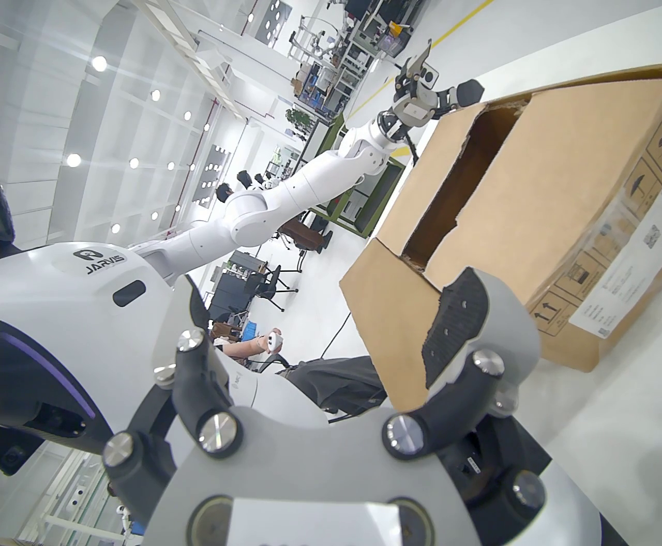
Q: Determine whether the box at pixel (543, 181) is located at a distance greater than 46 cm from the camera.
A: Nope.
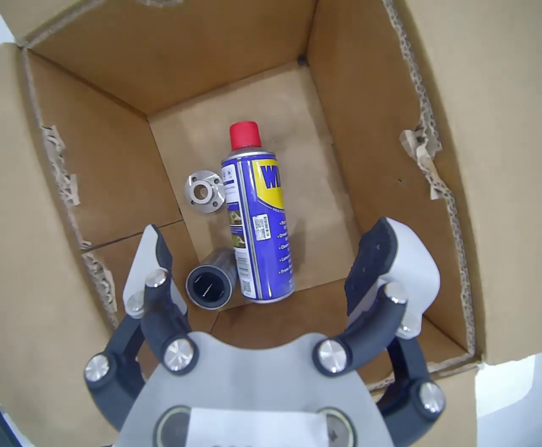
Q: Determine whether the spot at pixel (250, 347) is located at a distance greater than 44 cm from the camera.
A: Nope.
